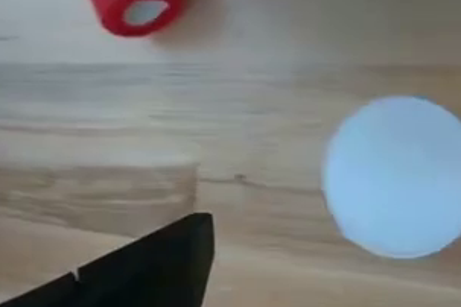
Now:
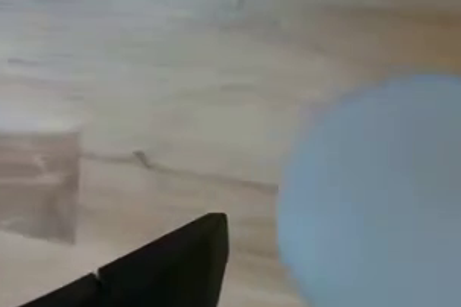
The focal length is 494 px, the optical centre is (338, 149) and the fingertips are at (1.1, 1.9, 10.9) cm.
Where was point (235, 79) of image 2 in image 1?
[304, 119]
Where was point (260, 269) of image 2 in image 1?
[325, 254]
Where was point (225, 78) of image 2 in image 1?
[298, 119]
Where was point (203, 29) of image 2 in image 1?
[281, 86]
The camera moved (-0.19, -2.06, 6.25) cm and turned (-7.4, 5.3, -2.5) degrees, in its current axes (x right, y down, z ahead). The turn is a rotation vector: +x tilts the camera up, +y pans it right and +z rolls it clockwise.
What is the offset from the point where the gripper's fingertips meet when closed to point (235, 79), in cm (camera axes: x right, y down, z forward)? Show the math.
In image 1: (304, 119)
Lens distortion: small
Corrected for the turn = (304, 119) rotated by (7.4, -5.3, 2.5) degrees = (259, 51)
Parallax in y = 51 − 79 = -28 px
Pixels from centre = 51 − 149 = -98 px
Depth = (focal length × move down − pixels from centre × move ahead) ÷ parallax = (494 × (-2.06) − (-98) × 6.25) ÷ (-28) = (-1017.64 − (-612.5)) ÷ (-28) = -405.14 ÷ (-28) = 14.5 cm
Right of the camera = (x − centre x) × depth ÷ focal length = (235 − 338) × 14.5 ÷ 494 = -3.0 cm
Down from the camera = (y − centre y) × depth ÷ focal length = (79 − 149) × 14.5 ÷ 494 = -2.1 cm
From the fingertips = (right, down, depth) − fingertips = (-3.0, -2.1, 14.5) − (1.1, 1.9, 10.9) = (-4.1, -4.0, 3.6) cm
Would closing now pinch that exact spot? no
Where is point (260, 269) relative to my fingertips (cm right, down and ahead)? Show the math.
In image 1: (325, 254)
Lens distortion: small
Corrected for the turn = (325, 254) rotated by (7.4, -5.3, 2.5) degrees = (277, 188)
Parallax in y = 188 − 269 = -81 px
Pixels from centre = 188 − 149 = 39 px
Depth = (focal length × move down − pixels from centre × move ahead) ÷ parallax = (494 × (-2.06) − 39 × 6.25) ÷ (-81) = (-1017.64 − 243.75) ÷ (-81) = -1261.39 ÷ (-81) = 15.6 cm
Right of the camera = (x − centre x) × depth ÷ focal length = (260 − 338) × 15.6 ÷ 494 = -2.5 cm
Down from the camera = (y − centre y) × depth ÷ focal length = (269 − 149) × 15.6 ÷ 494 = 3.8 cm
From the fingertips = (right, down, depth) − fingertips = (-2.5, 3.8, 15.6) − (1.1, 1.9, 10.9) = (-3.6, 1.9, 4.7) cm
Would closing now pinch that exact spot? no
